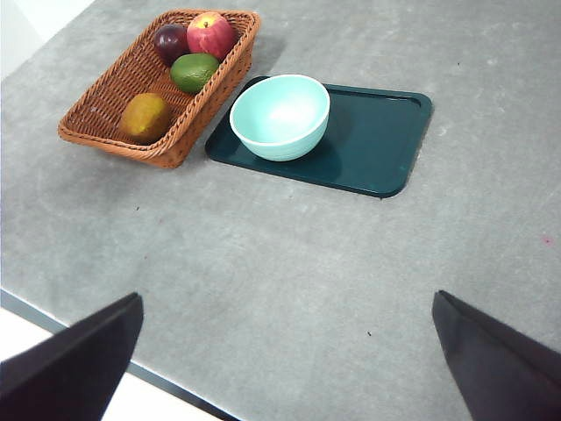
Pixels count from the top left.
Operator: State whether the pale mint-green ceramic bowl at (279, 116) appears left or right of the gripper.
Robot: Left.
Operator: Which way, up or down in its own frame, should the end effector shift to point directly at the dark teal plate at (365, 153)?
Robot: Down.
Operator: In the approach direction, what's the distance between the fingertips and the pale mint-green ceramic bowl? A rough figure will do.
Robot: 42 cm.
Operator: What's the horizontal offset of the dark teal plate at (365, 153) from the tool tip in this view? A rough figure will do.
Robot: 9 cm to the right.
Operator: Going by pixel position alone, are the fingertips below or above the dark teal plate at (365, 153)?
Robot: Below.
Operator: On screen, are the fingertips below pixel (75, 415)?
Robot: No.
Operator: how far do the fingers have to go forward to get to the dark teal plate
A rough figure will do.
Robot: 36 cm.
